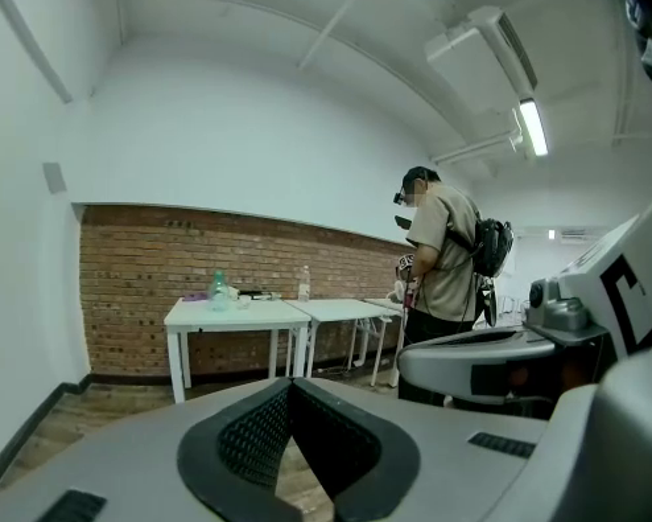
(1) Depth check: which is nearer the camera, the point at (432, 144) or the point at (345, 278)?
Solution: the point at (345, 278)
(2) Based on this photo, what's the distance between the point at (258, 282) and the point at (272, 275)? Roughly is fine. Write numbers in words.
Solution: fourteen centimetres
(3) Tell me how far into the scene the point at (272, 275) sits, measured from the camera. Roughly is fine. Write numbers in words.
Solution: one hundred sixty-four centimetres
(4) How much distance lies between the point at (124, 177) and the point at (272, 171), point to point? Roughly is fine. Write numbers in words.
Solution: one hundred ten centimetres
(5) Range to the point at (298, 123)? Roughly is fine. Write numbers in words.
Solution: one hundred sixty-four centimetres
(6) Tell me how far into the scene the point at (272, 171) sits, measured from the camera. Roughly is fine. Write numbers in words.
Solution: one hundred fifty-one centimetres
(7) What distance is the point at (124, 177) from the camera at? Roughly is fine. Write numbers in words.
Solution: ninety-one centimetres
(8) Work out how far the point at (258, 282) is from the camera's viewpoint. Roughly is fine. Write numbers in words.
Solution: one hundred fifty-seven centimetres
